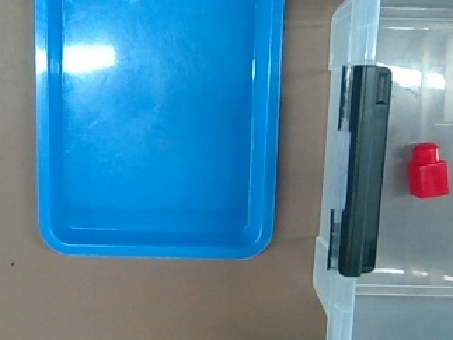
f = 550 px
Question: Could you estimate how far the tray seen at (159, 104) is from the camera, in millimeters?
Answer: 620 mm

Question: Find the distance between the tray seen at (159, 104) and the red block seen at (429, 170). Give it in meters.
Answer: 0.306 m

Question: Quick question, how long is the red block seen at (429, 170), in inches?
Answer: 2.4 in

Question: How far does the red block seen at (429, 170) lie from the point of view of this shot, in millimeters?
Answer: 589 mm

